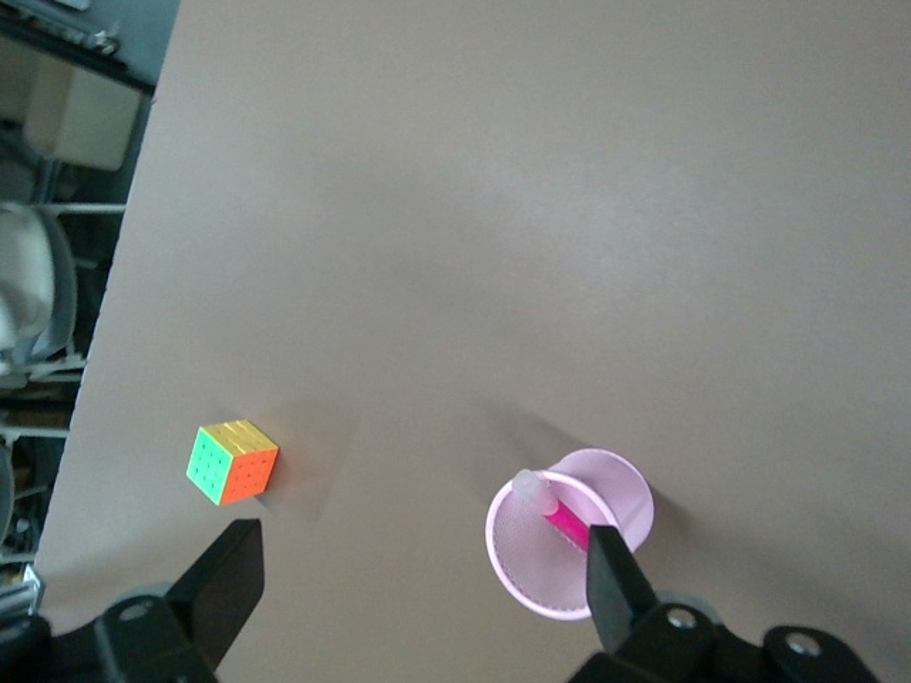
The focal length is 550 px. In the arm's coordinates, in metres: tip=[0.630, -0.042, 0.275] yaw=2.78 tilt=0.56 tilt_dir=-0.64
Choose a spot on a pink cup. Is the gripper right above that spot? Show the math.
Pink cup: pixel (604, 477)
Spot straight below the gripper: (642, 448)
Error right in the image ≈ -0.015 m
Error up in the image ≈ -0.015 m
Image right, in the arm's axes = (cos(yaw), sin(yaw)) = (cos(2.78), sin(2.78)) = (-0.935, 0.354)
Image up, in the arm's axes = (-sin(yaw), cos(yaw)) = (-0.354, -0.935)
Move = error right · image right + error up · image up = -0.015 · (-0.935, 0.354) + (-0.015) · (-0.354, -0.935) = (0.019, 0.009) m
New position = tip + move = (0.630, -0.042) + (0.019, 0.009) = (0.649, -0.033) m
Length of the move = √(0.019² + 0.009²) = 0.021 m
Lined up (within 0.02 m)? 0.021 ≥ 0.02, so no
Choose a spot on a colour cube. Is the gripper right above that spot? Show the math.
Colour cube: pixel (232, 461)
Spot straight below the gripper: (642, 448)
Error right in the image ≈ -0.382 m
Error up in the image ≈ -0.025 m
Image right, in the arm's axes = (cos(yaw), sin(yaw)) = (cos(2.78), sin(2.78)) = (-0.935, 0.354)
Image up, in the arm's axes = (-sin(yaw), cos(yaw)) = (-0.354, -0.935)
Move = error right · image right + error up · image up = -0.382 · (-0.935, 0.354) + (-0.025) · (-0.354, -0.935) = (0.366, -0.112) m
New position = tip + move = (0.630, -0.042) + (0.366, -0.112) = (0.996, -0.154) m
Length of the move = √(0.366² + (-0.112)²) = 0.383 m
Lined up (within 0.02 m)? 0.383 ≥ 0.02, so no
